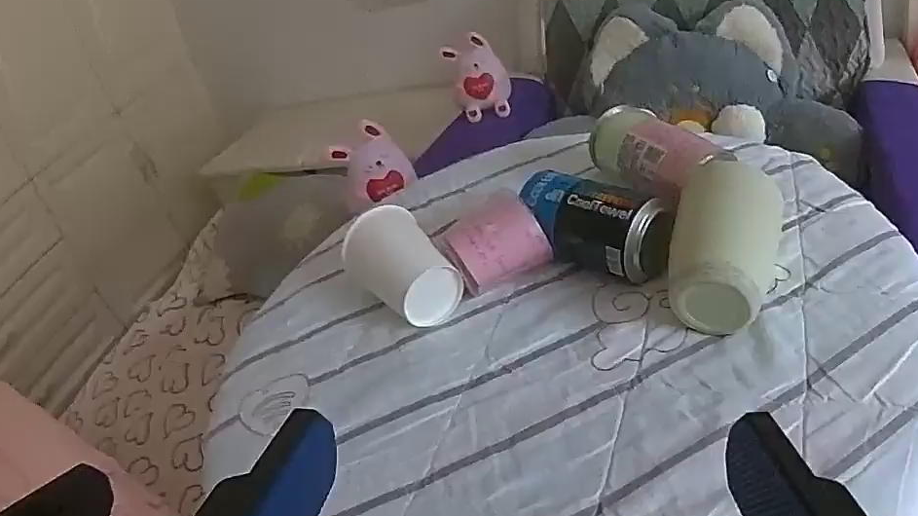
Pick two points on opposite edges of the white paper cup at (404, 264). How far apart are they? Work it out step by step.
True span ≈ 6.0 cm
Edges: (379, 298), (427, 236)
Apparent span = √((427 - 379)² + (298 - 236)²) = 78 px
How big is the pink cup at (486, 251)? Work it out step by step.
True span ≈ 6.8 cm
Edges: (459, 269), (536, 220)
Apparent span = √((536 - 459)² + (269 - 220)²) = 91 px
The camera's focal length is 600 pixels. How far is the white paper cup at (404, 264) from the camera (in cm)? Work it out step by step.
Distance = focal length × true span / apparent span = 600 × 6.0 / 78 = 46.2 cm
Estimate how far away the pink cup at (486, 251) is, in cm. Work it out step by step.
Distance = focal length × true span / apparent span = 600 × 6.8 / 91 = 44.8 cm
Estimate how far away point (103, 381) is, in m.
1.215
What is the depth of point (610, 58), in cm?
108.1
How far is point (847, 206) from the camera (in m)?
0.452
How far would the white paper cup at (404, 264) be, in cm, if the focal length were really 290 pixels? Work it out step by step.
Distance = focal length × true span / apparent span = 290 × 6.0 / 78 = 22.3 cm
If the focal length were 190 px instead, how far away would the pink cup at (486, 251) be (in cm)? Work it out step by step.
Distance = focal length × true span / apparent span = 190 × 6.8 / 91 = 14.2 cm
